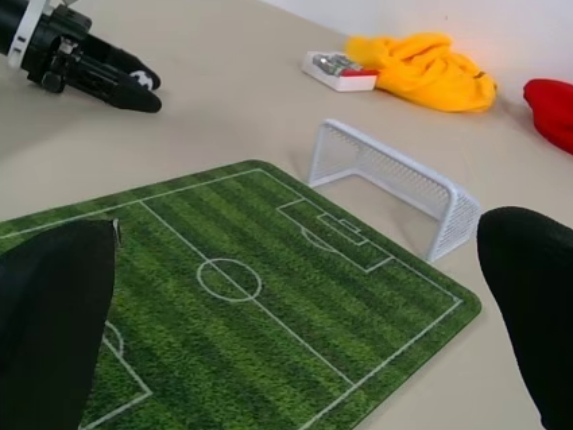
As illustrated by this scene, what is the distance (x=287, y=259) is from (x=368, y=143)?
0.315 feet

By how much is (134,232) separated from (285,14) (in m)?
0.71

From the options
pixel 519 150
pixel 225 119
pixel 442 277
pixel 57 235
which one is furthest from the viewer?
pixel 519 150

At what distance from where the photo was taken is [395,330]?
275mm

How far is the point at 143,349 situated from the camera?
0.755 ft

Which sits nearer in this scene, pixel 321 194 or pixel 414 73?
pixel 321 194

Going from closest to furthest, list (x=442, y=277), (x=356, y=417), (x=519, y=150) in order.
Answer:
(x=356, y=417)
(x=442, y=277)
(x=519, y=150)

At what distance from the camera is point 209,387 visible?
221mm

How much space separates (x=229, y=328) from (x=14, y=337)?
0.642 ft

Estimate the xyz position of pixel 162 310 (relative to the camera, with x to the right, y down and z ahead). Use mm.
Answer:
(-59, 46, 253)

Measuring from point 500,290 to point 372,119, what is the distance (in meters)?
0.47

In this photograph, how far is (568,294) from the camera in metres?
0.07

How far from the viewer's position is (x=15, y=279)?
6.8 centimetres

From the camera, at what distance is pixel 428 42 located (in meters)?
0.68

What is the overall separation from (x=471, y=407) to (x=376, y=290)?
0.269 feet

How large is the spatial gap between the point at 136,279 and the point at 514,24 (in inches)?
25.40

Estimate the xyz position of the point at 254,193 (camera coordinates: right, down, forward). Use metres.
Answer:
(-0.022, -0.015, 0.366)

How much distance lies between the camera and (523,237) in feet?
0.28

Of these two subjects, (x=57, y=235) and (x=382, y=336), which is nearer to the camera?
(x=57, y=235)

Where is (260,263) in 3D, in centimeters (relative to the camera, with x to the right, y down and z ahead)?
(-1.5, 2.7, 30.1)

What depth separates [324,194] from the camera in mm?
387

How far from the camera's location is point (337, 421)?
21.9 centimetres

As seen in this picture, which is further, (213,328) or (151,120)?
(151,120)
